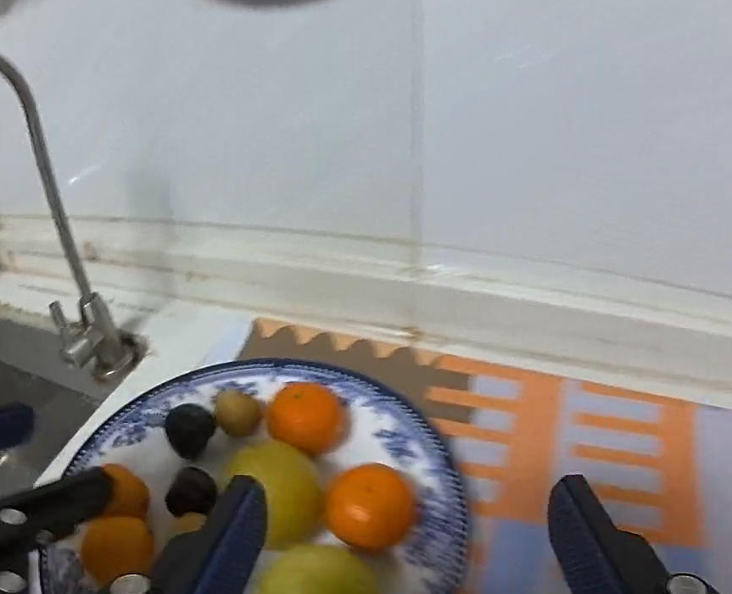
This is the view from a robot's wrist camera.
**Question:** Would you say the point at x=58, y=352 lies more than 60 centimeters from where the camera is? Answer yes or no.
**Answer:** No.

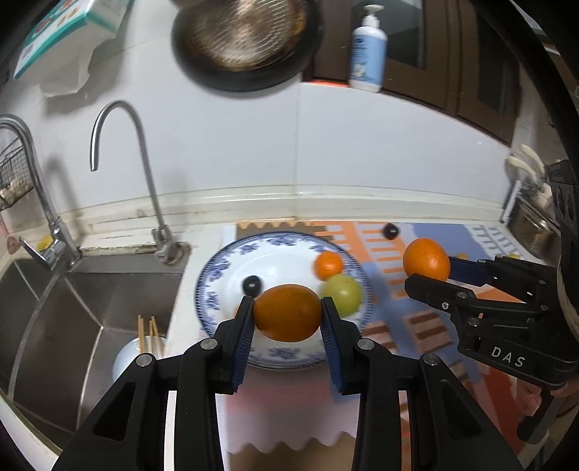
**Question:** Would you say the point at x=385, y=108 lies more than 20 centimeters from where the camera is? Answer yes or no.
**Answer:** Yes.

